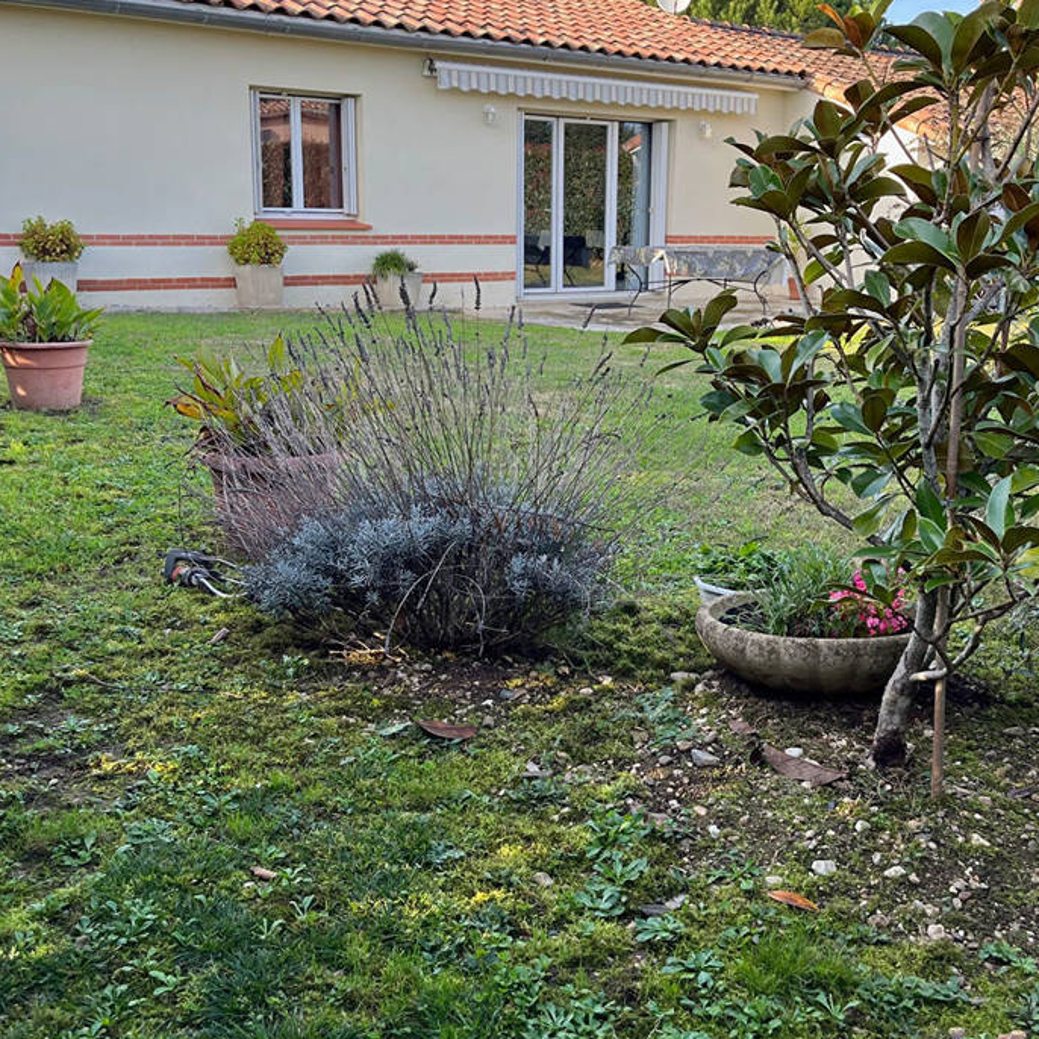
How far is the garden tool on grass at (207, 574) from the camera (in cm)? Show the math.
Edges: (163, 561), (242, 584)
Actual span ≈ 31.7 cm
Apparent span = √((242 - 163)² + (584 - 561)²) = 82 px
Focal length ≈ 1140 px
Distance from the camera = focal length × actual span / apparent span = 1140 × 31.7 / 82 = 440.7 cm
